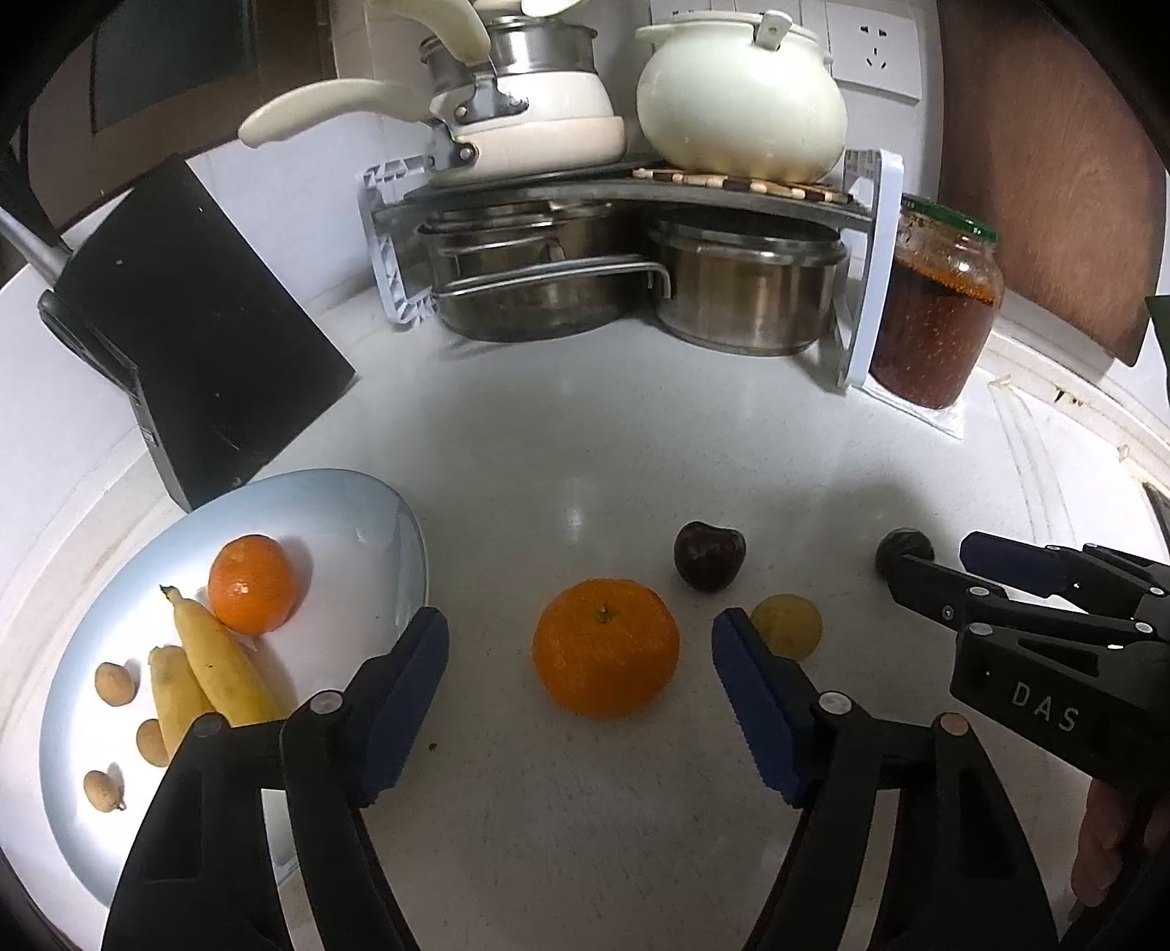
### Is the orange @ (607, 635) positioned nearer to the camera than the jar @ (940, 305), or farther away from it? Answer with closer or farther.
Closer

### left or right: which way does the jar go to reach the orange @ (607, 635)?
Left

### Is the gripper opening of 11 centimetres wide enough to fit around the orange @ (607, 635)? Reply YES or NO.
YES

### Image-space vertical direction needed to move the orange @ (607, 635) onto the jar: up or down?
Up

